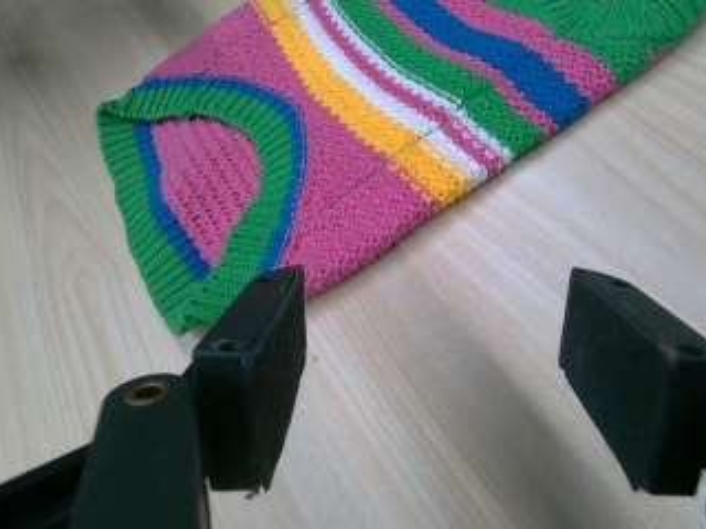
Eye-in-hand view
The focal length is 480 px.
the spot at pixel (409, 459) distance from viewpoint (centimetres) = 13.6
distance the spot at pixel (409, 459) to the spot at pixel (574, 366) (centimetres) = 6.3
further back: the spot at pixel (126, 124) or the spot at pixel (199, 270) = spot at pixel (126, 124)
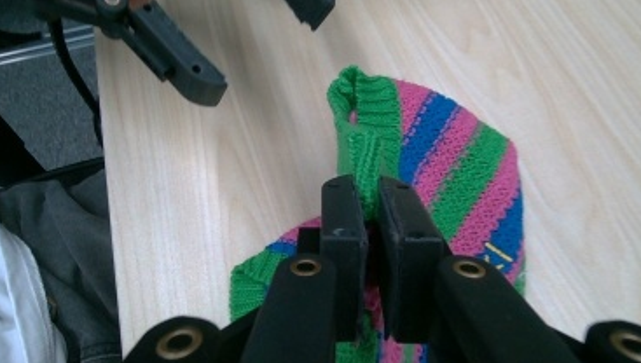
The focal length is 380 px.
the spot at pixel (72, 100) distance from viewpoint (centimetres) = 101.7
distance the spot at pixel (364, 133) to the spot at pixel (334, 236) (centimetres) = 7.0
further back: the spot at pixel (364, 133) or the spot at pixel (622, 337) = spot at pixel (364, 133)
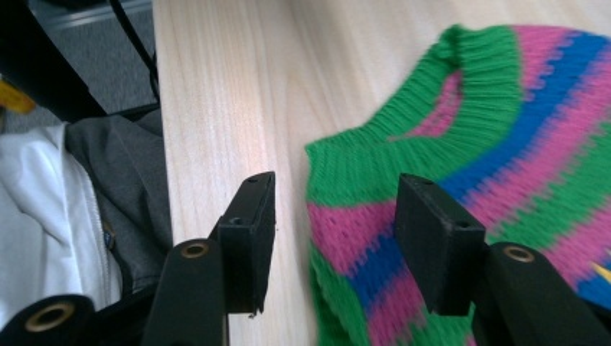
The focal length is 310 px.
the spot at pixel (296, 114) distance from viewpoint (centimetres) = 16.0
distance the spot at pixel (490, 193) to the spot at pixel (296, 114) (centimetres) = 9.4
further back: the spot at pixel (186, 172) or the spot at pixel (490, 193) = spot at pixel (186, 172)
